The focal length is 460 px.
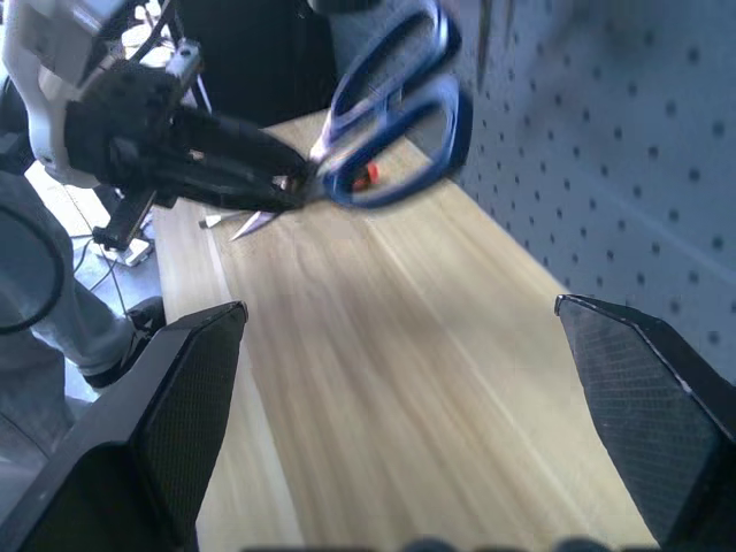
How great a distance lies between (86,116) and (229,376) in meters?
0.180

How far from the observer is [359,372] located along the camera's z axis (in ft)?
1.051

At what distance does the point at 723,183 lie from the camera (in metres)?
0.214

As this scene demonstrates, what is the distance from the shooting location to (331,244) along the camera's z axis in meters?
0.419

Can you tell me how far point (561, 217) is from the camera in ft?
1.076

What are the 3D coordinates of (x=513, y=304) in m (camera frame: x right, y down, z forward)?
(0.116, 0.022, 0.347)

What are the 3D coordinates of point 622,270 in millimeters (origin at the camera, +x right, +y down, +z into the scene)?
(168, -3, 289)

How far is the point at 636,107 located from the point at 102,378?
1.237m

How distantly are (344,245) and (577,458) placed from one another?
0.249 metres

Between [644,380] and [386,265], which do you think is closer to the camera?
[644,380]

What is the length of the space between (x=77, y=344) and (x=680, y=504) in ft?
3.918

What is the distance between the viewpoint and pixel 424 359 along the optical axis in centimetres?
32.2

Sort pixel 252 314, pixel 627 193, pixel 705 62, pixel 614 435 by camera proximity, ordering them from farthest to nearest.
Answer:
1. pixel 252 314
2. pixel 627 193
3. pixel 705 62
4. pixel 614 435

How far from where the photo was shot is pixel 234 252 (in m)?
0.427

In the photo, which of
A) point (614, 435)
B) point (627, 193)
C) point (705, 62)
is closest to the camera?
point (614, 435)

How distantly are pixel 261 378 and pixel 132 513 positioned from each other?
0.879 feet

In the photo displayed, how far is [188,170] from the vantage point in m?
0.232

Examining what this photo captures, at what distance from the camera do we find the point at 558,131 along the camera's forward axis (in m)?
0.300

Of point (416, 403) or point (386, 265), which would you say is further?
point (386, 265)

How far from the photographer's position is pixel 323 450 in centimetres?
28.4

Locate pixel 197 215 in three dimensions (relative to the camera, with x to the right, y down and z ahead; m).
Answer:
(-0.176, -0.064, 0.480)

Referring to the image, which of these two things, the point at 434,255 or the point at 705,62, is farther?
the point at 434,255

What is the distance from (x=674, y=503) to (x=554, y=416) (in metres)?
0.235
